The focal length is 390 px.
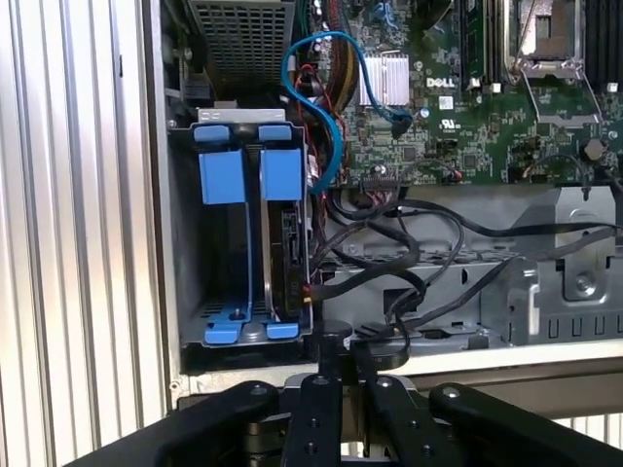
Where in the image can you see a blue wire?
(335, 140)

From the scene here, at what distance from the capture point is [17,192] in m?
0.32

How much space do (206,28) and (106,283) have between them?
0.765 feet

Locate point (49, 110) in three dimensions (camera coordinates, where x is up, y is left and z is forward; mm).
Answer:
(109, 222, 323)

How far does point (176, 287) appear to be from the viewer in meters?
0.19

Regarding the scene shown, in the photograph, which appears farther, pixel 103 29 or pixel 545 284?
pixel 103 29

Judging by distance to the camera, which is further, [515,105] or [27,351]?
[515,105]

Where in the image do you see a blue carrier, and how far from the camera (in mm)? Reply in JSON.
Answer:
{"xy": [223, 175], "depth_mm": 197}

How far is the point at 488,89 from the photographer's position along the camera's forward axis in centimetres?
33.8

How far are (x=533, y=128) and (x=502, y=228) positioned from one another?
0.322ft

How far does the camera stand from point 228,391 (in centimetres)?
10.4

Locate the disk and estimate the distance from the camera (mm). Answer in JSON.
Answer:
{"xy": [290, 247], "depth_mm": 208}

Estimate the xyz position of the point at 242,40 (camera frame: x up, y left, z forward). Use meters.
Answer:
(0.118, 0.040, 0.227)

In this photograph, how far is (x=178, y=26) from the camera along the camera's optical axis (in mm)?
205

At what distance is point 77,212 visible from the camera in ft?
1.08

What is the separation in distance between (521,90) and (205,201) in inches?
12.67

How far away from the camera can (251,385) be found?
0.11 m

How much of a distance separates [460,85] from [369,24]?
9.9 centimetres

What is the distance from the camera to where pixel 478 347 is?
0.716 feet

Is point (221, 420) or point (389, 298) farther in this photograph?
point (389, 298)
